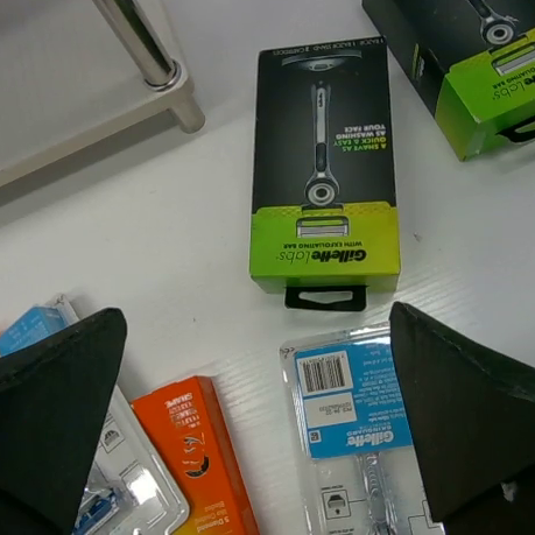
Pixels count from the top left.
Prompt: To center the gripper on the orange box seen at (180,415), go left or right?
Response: left

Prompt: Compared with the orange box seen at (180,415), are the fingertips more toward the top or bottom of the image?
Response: top

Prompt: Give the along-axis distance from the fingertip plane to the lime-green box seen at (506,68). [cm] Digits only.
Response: 21.0

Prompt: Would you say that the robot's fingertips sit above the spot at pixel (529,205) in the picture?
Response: no

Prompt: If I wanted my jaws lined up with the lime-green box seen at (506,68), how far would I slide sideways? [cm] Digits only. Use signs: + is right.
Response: 16.2

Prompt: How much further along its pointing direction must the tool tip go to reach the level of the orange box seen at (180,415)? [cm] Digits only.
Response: 3.7

